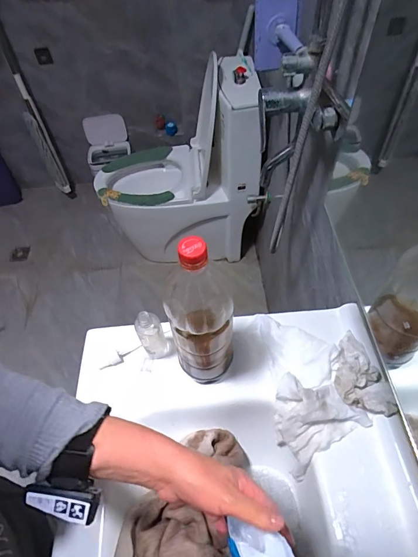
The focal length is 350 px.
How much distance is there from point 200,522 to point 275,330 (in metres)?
0.293

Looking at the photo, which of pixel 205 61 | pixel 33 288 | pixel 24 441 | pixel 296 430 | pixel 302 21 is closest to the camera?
pixel 24 441

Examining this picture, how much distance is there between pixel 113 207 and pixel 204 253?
1.166 metres

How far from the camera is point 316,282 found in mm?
826

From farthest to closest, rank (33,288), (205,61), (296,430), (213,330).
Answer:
1. (33,288)
2. (205,61)
3. (296,430)
4. (213,330)

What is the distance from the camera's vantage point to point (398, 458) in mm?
478

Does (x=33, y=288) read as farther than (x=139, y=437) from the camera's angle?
Yes

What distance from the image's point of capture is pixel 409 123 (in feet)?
5.742

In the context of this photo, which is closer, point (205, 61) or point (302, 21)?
point (302, 21)

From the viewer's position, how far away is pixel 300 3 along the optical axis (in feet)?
2.654

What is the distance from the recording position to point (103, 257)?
1.789 m

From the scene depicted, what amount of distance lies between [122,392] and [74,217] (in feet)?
4.858

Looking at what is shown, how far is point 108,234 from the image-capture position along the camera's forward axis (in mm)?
1839

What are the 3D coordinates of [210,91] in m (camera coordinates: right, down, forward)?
(0.006, -0.799, 1.516)

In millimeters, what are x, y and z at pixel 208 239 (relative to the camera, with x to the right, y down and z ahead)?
(-1, -180, 1612)

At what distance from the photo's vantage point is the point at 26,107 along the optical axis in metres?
1.553

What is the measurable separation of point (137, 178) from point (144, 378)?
1219mm

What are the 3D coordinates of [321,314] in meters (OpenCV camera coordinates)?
(0.200, 0.064, 0.633)

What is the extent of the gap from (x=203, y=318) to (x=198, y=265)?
0.260 ft

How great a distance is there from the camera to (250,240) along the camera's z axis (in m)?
1.798

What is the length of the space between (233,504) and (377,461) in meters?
0.259

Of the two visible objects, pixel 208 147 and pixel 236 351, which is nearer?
pixel 236 351

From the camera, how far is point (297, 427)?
1.670ft
